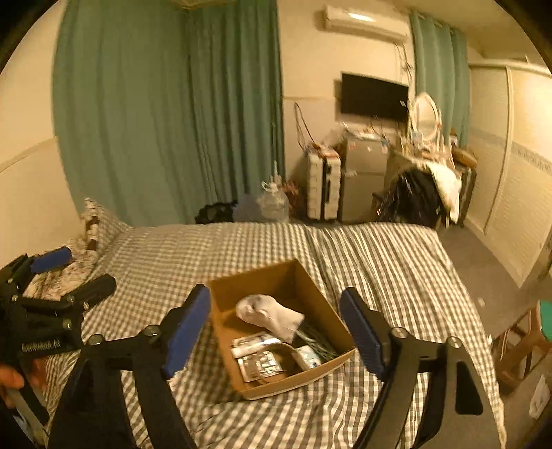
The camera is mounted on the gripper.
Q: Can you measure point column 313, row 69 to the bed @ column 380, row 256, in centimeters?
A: It's about 191.1 centimeters.
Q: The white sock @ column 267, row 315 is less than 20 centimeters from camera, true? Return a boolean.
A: false
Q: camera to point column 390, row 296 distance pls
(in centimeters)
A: It's roughly 43.1 centimeters from the lens.
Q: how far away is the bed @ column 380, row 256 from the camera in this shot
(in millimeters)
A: About 540 millimeters from the camera.
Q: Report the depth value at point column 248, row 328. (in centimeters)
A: Close to 40.1 centimeters.
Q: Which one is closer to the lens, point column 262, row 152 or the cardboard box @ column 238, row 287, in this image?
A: The cardboard box @ column 238, row 287 is in front.
